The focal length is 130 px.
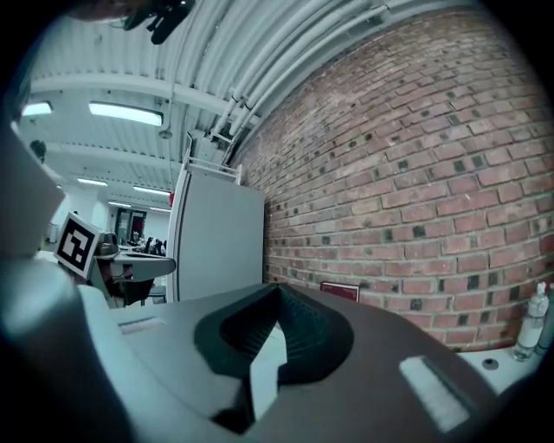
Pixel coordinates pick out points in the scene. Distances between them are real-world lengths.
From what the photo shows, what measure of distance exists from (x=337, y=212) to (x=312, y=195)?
0.558 ft

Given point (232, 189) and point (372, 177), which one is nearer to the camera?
point (372, 177)

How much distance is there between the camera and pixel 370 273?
392 millimetres

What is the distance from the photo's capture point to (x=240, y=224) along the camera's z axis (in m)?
0.754

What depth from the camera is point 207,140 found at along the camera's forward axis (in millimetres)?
1610

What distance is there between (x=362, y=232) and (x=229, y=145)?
1916 mm

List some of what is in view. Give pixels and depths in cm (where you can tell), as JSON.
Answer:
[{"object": "red book", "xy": [339, 292], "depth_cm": 42.3}, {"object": "clear bottle", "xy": [532, 324]}, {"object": "brick wall", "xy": [415, 174]}, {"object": "grey panel", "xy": [221, 243], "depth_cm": 66.5}, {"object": "white worktop", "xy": [502, 359]}]

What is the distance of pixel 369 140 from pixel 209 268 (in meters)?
0.957

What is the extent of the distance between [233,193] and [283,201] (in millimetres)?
319

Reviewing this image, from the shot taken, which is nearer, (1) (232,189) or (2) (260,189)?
(1) (232,189)

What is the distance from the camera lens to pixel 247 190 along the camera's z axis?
2.677ft

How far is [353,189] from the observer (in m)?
0.485

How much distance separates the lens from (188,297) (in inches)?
19.90

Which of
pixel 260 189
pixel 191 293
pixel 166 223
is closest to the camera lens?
pixel 191 293

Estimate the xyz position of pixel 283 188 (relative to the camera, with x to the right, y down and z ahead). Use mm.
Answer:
(33, -208, 852)

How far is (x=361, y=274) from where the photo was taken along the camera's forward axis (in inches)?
16.38

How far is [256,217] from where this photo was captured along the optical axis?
2.737ft

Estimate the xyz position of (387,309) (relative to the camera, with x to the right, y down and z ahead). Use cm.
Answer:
(37.1, 30.8, 31.3)
